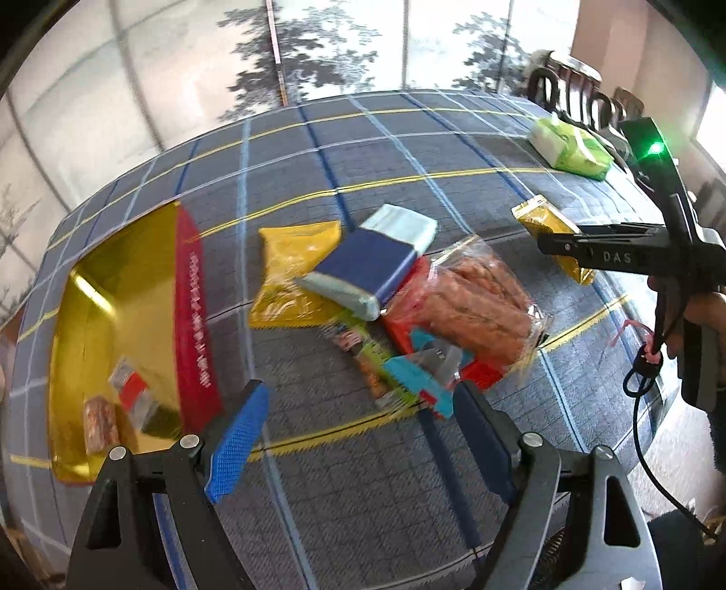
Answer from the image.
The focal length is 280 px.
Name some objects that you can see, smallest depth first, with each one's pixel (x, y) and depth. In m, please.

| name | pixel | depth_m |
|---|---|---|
| packaged sausage snack | [465, 296] | 0.165 |
| green snack packet | [350, 333] | 0.177 |
| blue and white packet | [365, 270] | 0.184 |
| yellow snack packet | [290, 253] | 0.208 |

